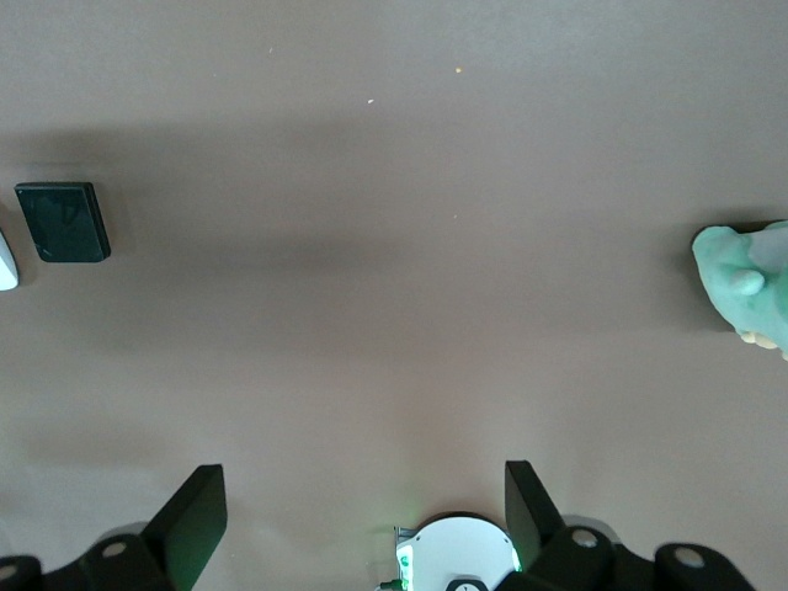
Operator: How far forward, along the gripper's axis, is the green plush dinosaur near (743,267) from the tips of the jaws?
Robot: approximately 25.6 cm
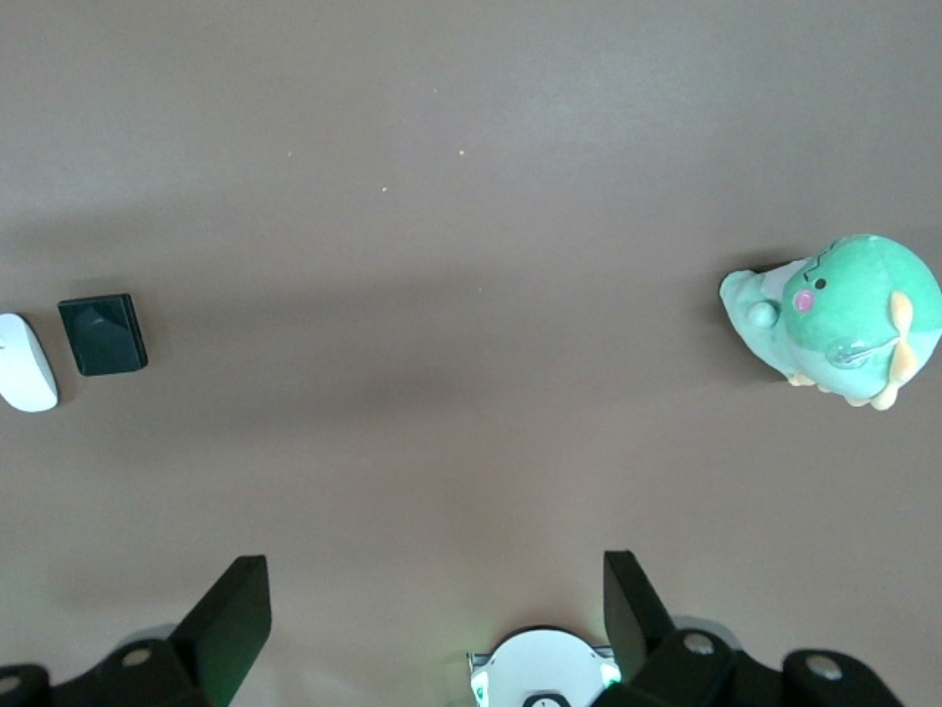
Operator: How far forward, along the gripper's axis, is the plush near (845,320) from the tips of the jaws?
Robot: approximately 25.3 cm
